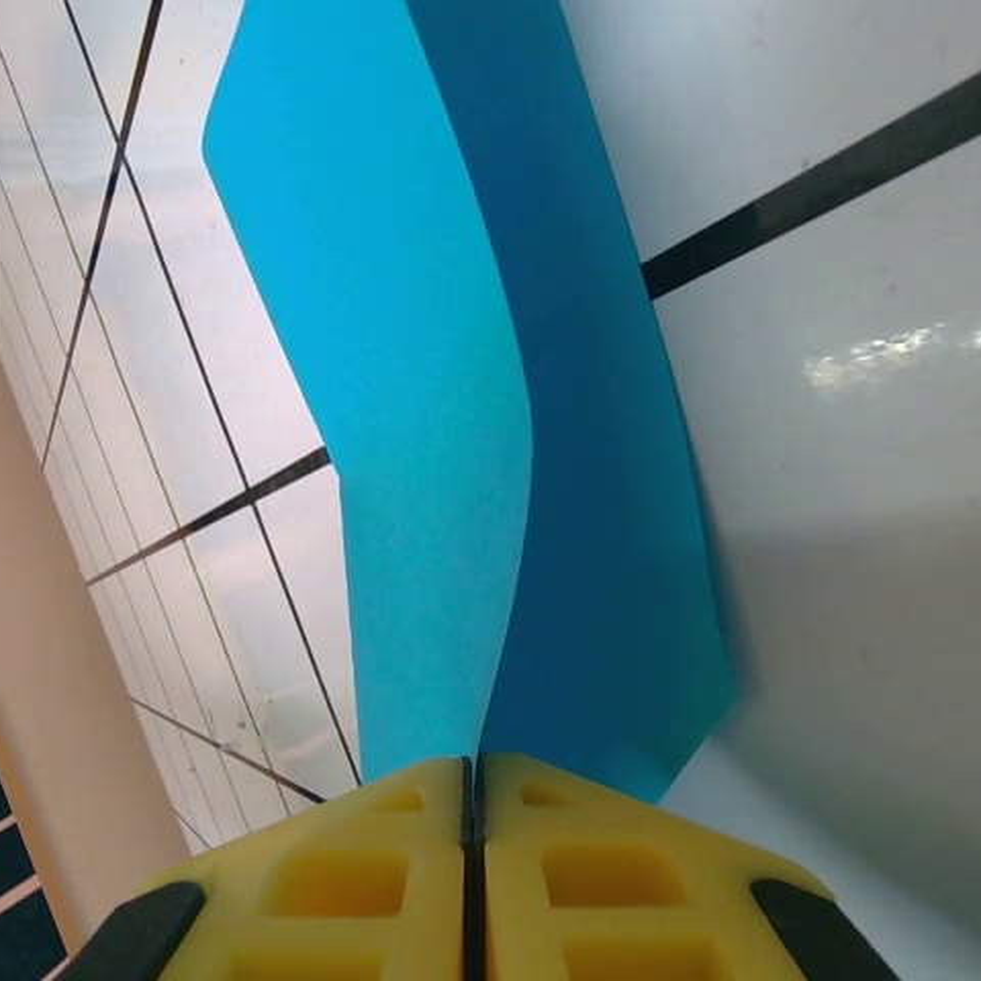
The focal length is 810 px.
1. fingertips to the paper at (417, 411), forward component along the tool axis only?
About 1.5 inches along the axis.
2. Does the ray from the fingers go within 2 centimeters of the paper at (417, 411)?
no
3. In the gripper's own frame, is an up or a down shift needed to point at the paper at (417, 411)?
It's up in the gripper's frame.
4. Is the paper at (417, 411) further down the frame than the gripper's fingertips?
No.
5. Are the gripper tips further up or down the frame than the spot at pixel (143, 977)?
In the frame, the gripper tips appear further up.
